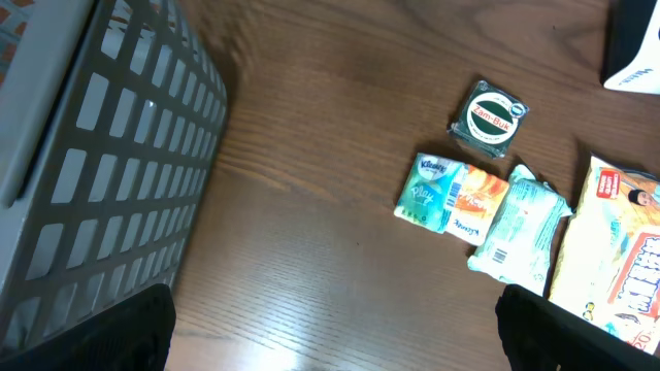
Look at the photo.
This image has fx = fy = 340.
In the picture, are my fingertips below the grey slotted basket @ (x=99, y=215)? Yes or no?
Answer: yes
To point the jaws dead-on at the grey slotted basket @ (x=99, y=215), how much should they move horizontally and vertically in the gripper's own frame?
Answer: left: 13.2 cm and down: 2.7 cm
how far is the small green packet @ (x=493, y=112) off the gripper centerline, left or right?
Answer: right: 17.3 cm
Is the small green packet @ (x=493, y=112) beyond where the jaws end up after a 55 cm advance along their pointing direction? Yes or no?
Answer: no
